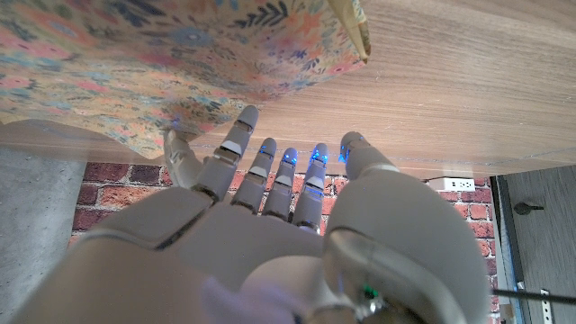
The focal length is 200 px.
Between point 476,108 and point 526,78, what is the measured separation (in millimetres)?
63

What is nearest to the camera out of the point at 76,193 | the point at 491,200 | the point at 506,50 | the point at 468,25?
the point at 468,25

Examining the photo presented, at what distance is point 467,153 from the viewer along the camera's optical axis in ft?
1.51

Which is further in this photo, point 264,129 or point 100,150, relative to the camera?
point 100,150

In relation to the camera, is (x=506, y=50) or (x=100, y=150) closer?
(x=506, y=50)

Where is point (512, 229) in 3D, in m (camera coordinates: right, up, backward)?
(1.543, -0.393, -1.395)

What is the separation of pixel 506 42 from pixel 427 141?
25.5 cm

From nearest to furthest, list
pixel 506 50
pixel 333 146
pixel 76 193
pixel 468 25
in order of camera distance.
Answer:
1. pixel 468 25
2. pixel 506 50
3. pixel 333 146
4. pixel 76 193

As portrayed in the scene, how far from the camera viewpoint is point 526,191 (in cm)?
145.6

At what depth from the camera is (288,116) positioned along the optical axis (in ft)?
0.98

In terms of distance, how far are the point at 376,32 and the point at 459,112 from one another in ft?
0.69

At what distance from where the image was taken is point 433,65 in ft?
0.63

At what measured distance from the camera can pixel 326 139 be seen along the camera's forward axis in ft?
1.29

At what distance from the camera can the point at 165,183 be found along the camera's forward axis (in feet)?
2.16

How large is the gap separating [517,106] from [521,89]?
0.05m

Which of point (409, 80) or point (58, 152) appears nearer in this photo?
point (409, 80)

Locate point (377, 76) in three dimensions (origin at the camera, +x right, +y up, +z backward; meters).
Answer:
(0.089, 0.089, -0.206)

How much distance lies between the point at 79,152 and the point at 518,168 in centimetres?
124.5

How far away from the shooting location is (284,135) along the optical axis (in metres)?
0.38

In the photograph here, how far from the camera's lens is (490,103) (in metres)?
0.26

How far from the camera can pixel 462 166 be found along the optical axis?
0.60 meters

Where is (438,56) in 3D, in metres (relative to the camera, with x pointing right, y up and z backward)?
(0.132, 0.094, -0.180)

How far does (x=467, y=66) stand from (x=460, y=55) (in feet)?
0.07
